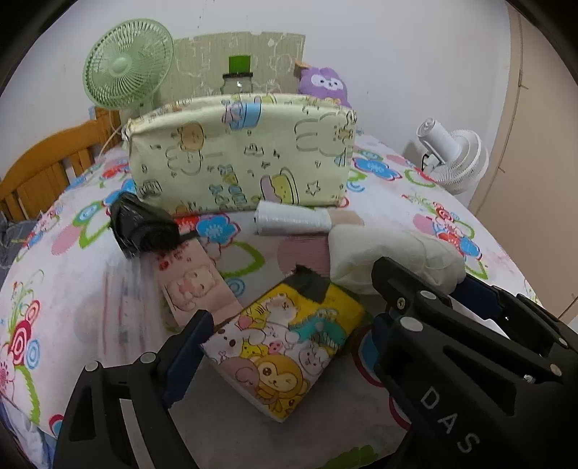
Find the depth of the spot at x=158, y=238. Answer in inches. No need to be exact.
5in.

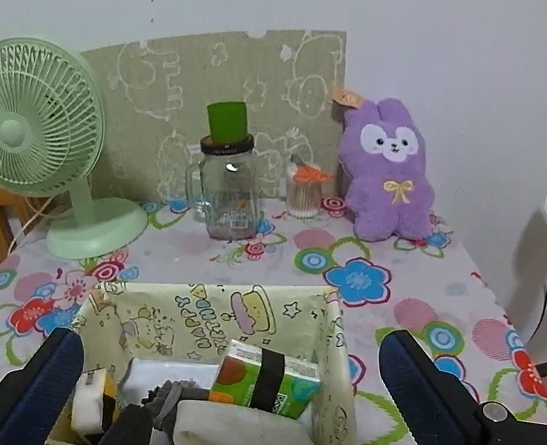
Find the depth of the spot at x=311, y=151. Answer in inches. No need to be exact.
24in.

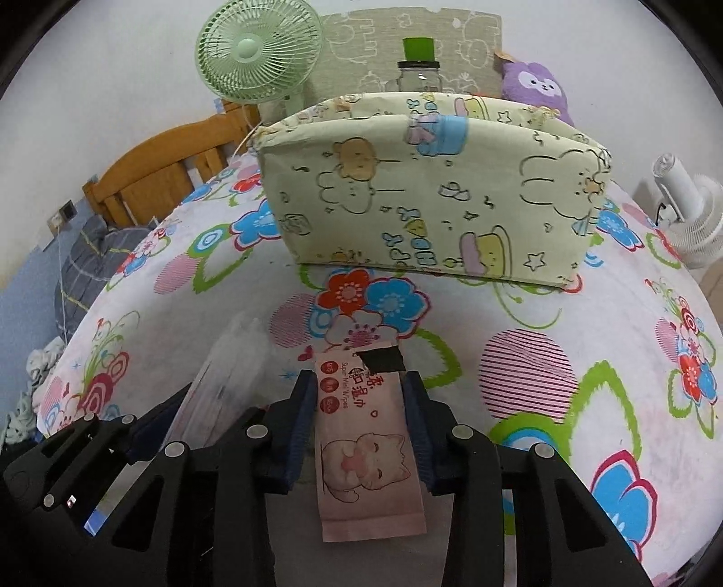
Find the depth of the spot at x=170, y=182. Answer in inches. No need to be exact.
26in.

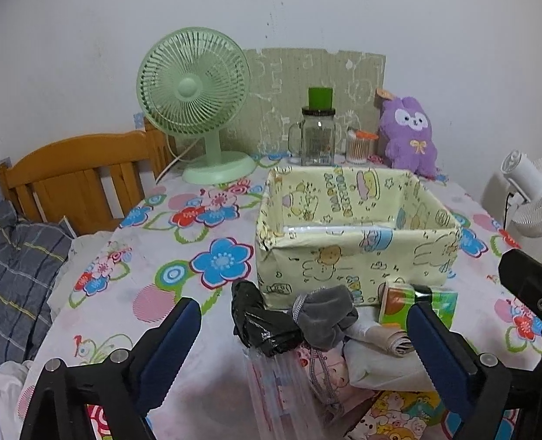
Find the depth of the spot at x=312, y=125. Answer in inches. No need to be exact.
21in.

